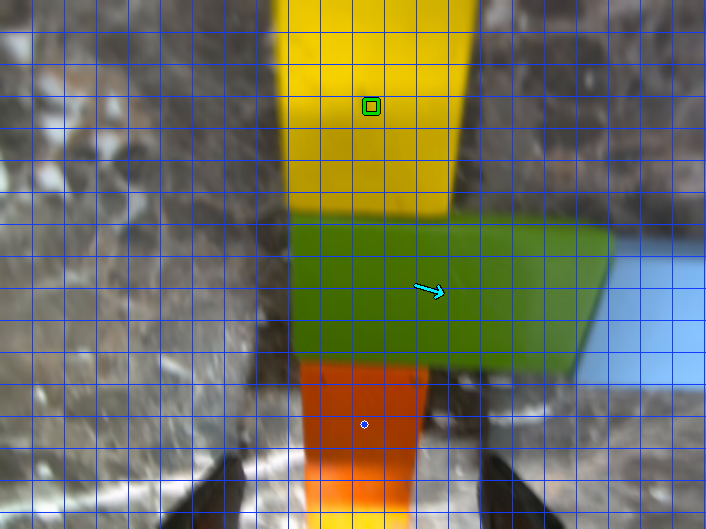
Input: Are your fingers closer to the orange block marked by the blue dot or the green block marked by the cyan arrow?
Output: orange block
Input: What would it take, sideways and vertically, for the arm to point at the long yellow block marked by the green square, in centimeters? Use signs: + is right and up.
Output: (0, 9)
